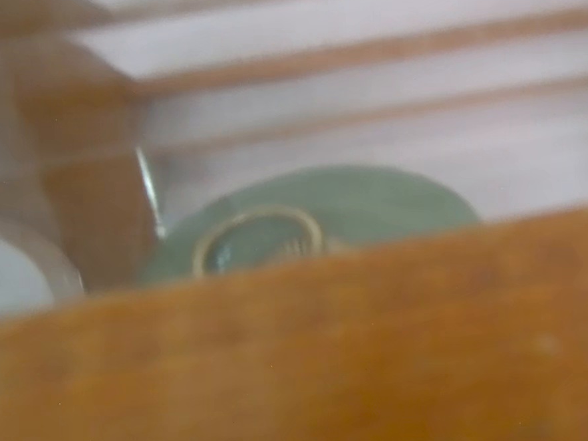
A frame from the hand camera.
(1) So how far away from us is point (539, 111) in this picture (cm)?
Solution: 18.1cm.
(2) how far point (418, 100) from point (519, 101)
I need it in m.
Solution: 0.045m.
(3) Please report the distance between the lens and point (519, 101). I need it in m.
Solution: 0.185m.
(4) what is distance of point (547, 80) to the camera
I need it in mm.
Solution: 184mm.
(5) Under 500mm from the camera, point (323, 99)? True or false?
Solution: True.
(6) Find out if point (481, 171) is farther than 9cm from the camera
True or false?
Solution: True.
